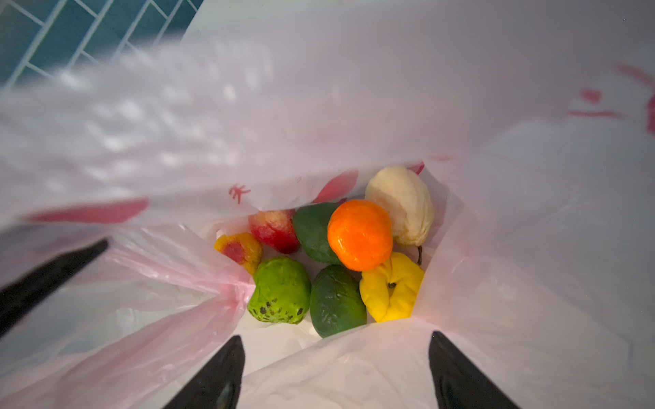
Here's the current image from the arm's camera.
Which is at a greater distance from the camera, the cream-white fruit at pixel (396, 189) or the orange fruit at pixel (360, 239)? the cream-white fruit
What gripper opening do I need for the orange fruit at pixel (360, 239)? 0.056 m
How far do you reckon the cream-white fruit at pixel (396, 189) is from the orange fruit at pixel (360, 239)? 0.067 m
